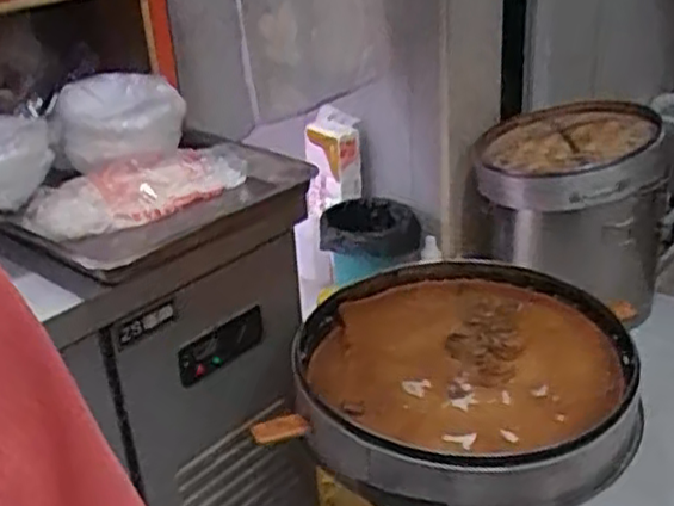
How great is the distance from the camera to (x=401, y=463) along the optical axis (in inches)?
39.84

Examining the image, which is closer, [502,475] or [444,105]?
[502,475]

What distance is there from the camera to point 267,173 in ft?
3.70

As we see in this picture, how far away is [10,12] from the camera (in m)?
1.09

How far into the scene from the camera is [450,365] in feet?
3.84

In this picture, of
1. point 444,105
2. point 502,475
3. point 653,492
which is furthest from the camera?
point 444,105

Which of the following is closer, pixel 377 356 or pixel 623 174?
pixel 377 356

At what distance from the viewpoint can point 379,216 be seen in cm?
194.8

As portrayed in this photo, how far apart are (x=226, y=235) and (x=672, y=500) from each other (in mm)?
1029

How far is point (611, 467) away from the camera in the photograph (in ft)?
3.39

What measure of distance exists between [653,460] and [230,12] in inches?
47.47

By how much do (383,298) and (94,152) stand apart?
0.49m

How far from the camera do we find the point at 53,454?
0.22 m

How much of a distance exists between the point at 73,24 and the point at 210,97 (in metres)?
0.71

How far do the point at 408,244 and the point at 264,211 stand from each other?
76.7cm

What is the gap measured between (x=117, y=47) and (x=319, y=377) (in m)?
0.54

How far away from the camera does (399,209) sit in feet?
6.27

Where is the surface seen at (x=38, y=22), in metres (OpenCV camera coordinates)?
(-0.376, -0.292, 1.076)

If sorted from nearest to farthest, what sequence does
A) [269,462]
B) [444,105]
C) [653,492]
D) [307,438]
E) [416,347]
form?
[307,438], [416,347], [269,462], [653,492], [444,105]

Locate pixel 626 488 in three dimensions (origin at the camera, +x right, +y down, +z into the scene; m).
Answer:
(0.555, 0.451, 1.598)

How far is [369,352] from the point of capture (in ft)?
4.04

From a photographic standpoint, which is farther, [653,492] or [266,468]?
[653,492]

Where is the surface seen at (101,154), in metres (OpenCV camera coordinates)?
(-0.293, -0.123, 1.061)
